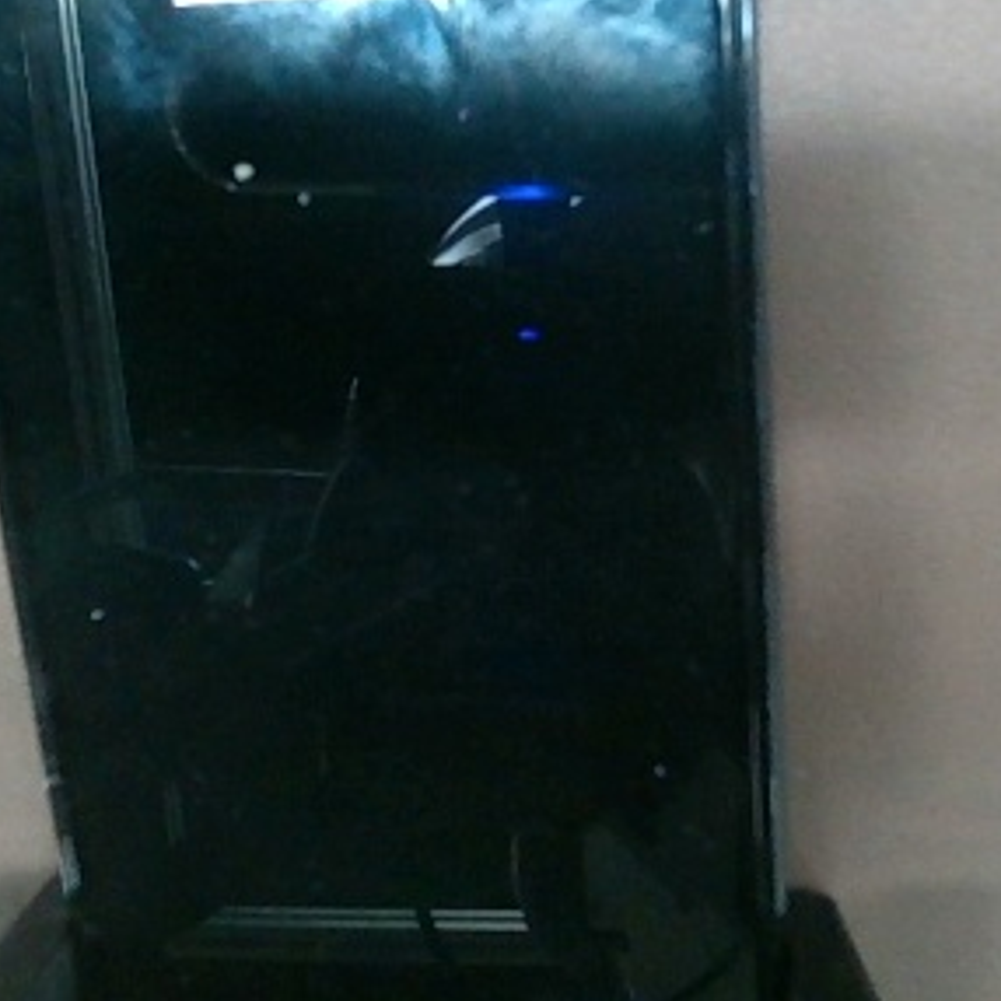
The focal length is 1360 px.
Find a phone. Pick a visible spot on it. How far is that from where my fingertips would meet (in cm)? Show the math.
Where the fingertips would meet: at (451, 943), depth ≈ 16.4 cm
Phone: at (348, 138), depth ≈ 11.3 cm
Ahead = object depth - fingertip depth = 11.3 - 16.4 = -5.1 cm
Right of the fingertips ≈ -0.5 cm
Down from the fingertips ≈ -8.6 cm
Distance = sqrt(ahead^2 + right^2 + down^2) = sqrt((-5.1)^2 + (-0.5)^2 + (-8.6)^2) = 10.0 cm
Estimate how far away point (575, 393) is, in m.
0.118
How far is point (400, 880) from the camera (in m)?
0.130
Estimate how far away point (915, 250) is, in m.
0.127
